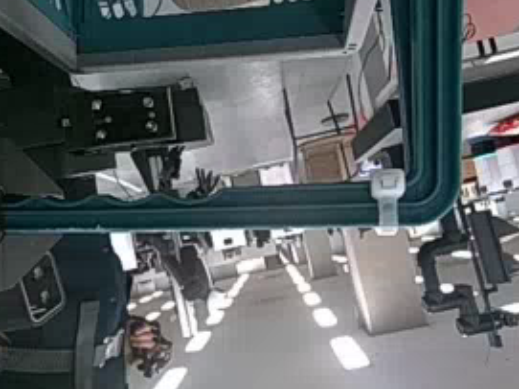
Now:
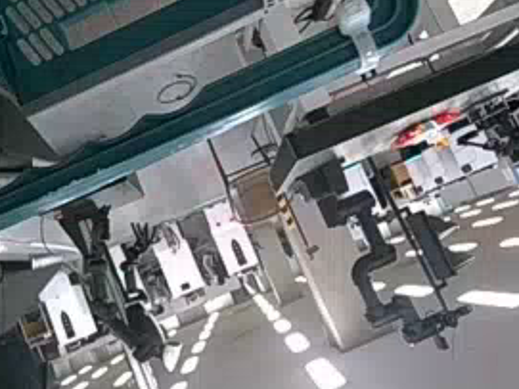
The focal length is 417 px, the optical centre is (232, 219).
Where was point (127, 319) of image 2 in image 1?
[180, 258]
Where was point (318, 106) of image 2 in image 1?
hidden
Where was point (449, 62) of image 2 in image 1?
out of view
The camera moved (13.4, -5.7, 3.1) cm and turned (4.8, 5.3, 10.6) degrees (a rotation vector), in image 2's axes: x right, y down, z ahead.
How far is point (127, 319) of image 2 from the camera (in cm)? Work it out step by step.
In image 1: (180, 258)
Lens distortion: small
Corrected for the turn = (180, 258) rotated by (-4.8, -5.3, -10.6) degrees = (151, 307)
Disparity in x = 151 - 127 = 24 px
Pixels from centre = 151 - 232 = -81 px
Depth = (focal length · move right - pixels from centre · move ahead) / disparity = (417 · 13.4 - (-81) · 3.1) / 24 = (5587.8 - (-251.1)) / 24 = 5838.9 / 24 = 243.3 cm
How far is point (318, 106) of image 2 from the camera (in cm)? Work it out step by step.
In image 1: hidden, so can't triangulate
Depth ≈ 149.8 cm
